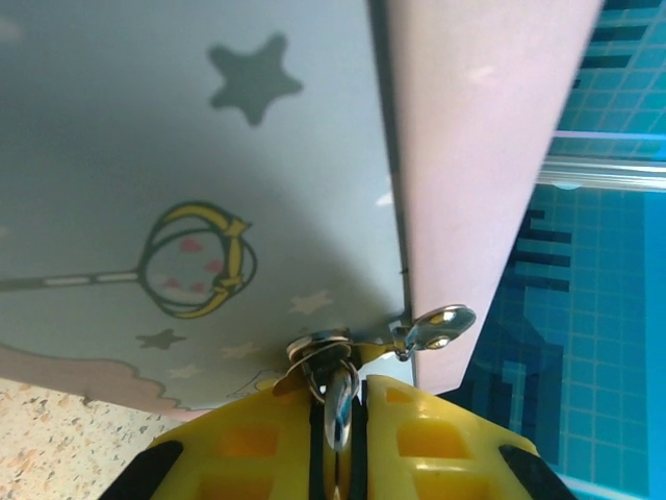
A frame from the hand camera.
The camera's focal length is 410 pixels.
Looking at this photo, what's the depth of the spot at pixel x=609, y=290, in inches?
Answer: Looks like 25.7 in.
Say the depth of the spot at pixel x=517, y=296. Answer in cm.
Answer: It's about 68.5 cm away.
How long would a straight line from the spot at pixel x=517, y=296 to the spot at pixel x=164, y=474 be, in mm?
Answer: I get 716 mm.
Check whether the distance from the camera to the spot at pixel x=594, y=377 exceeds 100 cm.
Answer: no
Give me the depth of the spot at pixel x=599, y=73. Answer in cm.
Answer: Depth: 54.5 cm.
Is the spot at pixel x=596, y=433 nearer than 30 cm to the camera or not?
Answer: no
